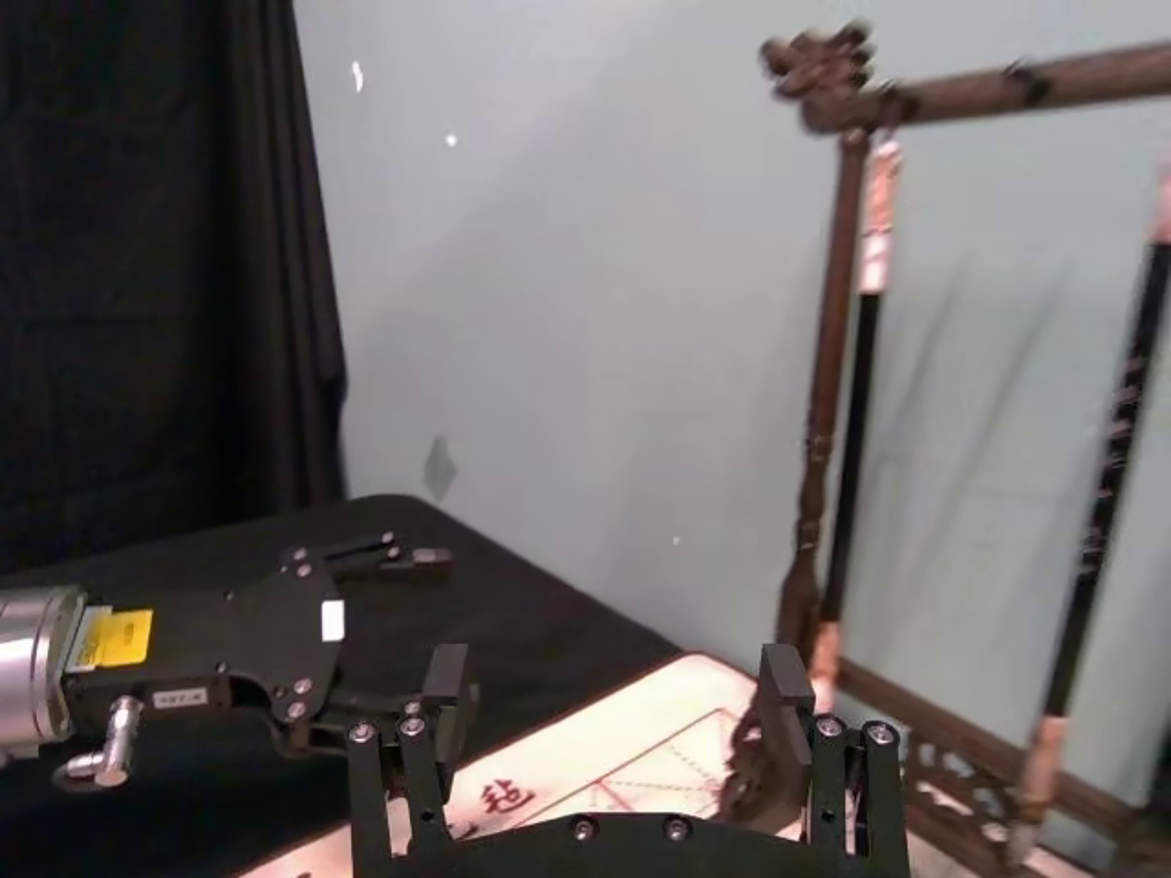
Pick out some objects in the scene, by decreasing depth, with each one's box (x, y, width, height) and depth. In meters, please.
black curtain: [0, 0, 344, 571]; 0.823 m
black calligraphy brush: [809, 132, 93, 581]; 0.247 m
black calligraphy brush: [1004, 168, 167, 705]; 0.242 m

